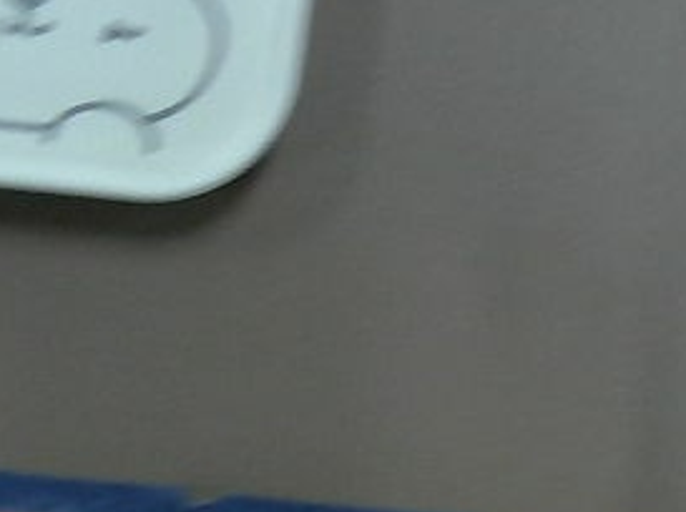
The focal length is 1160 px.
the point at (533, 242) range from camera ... 31.8 centimetres
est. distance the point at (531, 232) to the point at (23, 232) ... 13.8 centimetres
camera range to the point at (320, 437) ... 31.2 centimetres
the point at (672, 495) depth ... 30.9 centimetres
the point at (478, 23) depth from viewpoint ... 32.3 centimetres
